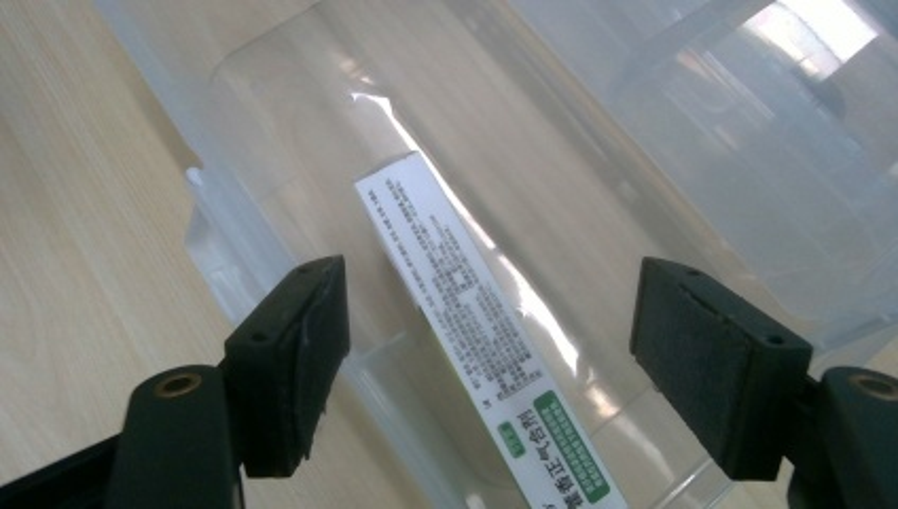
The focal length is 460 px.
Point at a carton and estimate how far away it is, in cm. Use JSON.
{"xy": [467, 319], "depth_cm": 15.5}
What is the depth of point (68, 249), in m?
0.258
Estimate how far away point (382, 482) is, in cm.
23.3
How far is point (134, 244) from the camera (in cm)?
25.9
